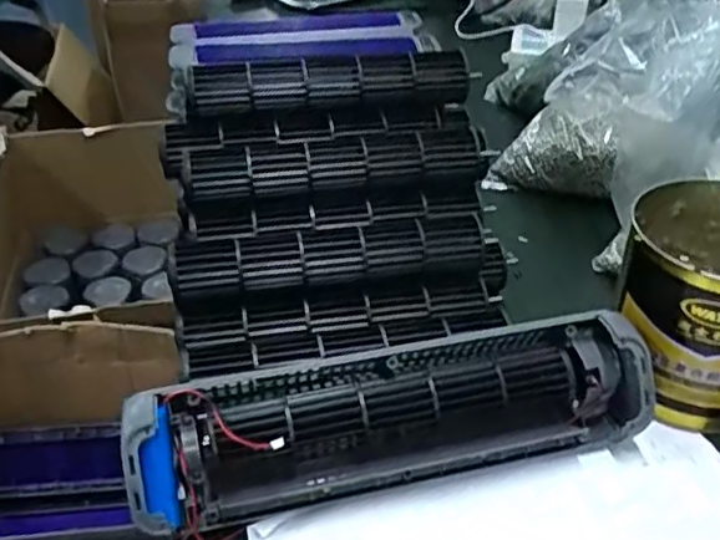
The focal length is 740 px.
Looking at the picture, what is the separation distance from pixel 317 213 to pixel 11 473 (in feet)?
1.765

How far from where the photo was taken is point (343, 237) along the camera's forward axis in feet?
1.755

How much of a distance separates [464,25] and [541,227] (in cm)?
46.4

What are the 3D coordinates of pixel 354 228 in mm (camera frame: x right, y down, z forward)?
(-4, -30, 533)

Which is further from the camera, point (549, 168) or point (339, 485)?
point (549, 168)

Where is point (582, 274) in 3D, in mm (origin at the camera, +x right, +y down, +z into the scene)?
(184, 4, 618)

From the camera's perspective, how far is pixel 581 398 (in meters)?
0.462

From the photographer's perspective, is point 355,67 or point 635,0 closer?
point 355,67

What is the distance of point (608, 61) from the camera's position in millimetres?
697

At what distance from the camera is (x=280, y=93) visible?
571 millimetres

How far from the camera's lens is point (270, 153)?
563mm

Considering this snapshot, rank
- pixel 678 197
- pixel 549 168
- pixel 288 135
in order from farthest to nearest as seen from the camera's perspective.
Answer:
pixel 549 168
pixel 288 135
pixel 678 197

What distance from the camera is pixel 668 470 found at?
1.506ft

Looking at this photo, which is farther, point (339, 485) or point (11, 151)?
point (11, 151)

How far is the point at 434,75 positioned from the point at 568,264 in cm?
19.3

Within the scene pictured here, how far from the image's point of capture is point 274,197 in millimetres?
553

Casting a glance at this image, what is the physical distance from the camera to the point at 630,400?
0.456 m

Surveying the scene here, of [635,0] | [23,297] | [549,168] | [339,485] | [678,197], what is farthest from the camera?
[23,297]

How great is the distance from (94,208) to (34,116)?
0.593 feet

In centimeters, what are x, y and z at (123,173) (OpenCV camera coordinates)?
(-37.7, -15.4, 119.0)

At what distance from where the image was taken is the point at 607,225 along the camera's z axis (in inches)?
25.06

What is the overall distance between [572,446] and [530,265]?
0.657 feet

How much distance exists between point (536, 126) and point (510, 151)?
0.114 ft
